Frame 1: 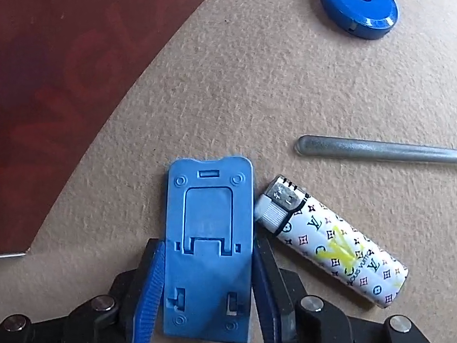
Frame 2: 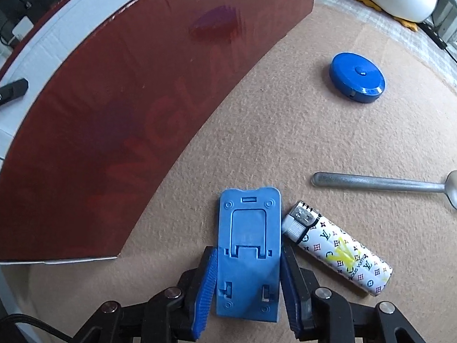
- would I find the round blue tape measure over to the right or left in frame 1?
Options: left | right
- right
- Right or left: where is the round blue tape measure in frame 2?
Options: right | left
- right
